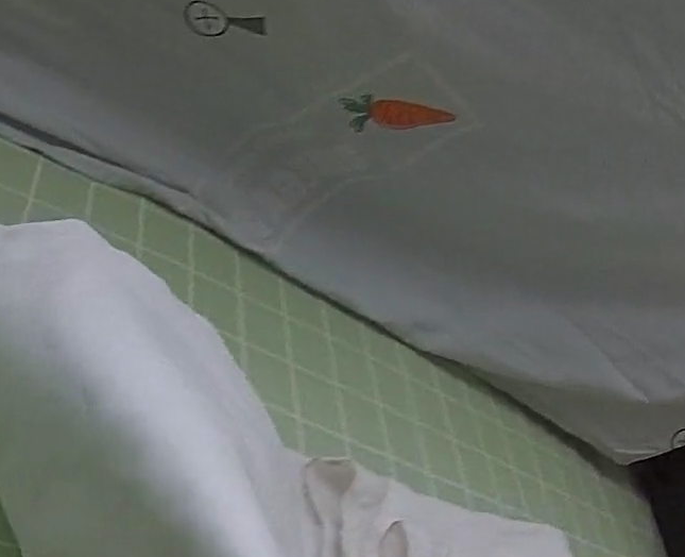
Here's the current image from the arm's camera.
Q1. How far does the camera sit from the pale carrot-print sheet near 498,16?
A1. 0.465 meters

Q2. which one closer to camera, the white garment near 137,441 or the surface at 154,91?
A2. the white garment near 137,441

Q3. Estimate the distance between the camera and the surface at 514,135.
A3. 0.532 meters

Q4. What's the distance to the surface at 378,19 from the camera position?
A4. 0.466 meters

